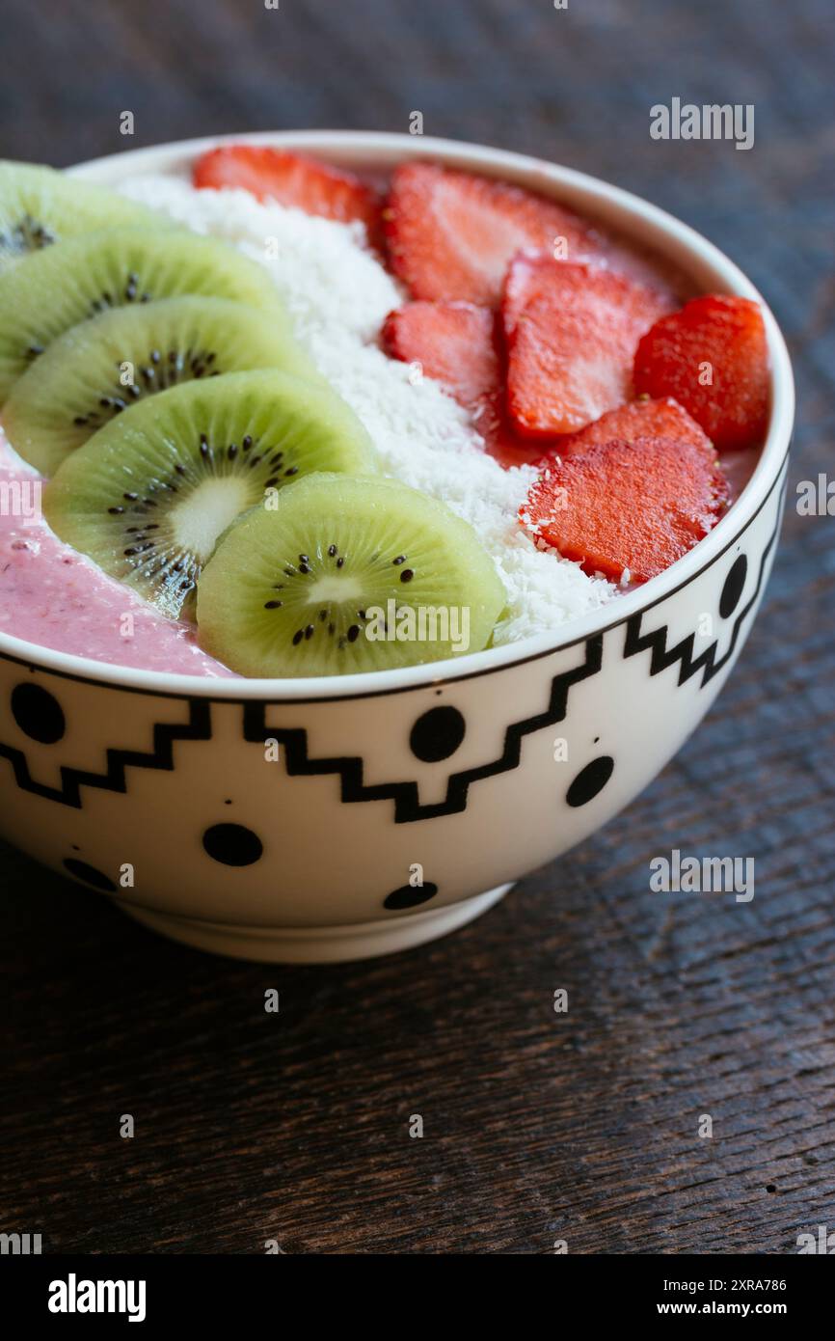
From the sliced kiwi near 196,474 to the bowl foot near 319,935 it is 73mm.
Measured along its longest side, the bowl foot near 319,935 is about 62mm.
Physically, the sliced kiwi near 196,474 is about 47mm in length.
Lengthwise, the sliced strawberry near 470,232 comes in at around 38mm.
